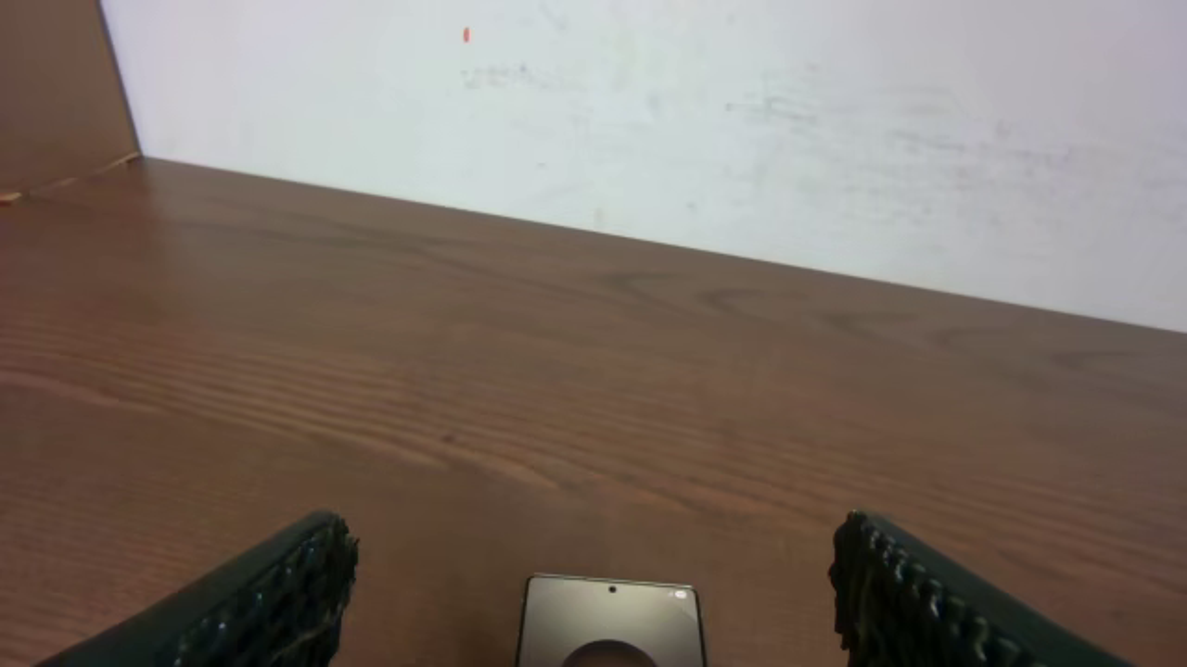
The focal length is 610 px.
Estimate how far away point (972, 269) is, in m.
0.59
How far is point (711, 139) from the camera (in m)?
0.56
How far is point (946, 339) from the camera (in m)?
0.52
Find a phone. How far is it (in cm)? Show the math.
Location: (596, 621)
Edges: (522, 620), (700, 620)
Size in pixels = 700 - 522 = 178 px
Real size ≈ 7.4 cm
Distance = focal length * real size / size in pixels = 610 * 7.4 / 178 = 25.4 cm
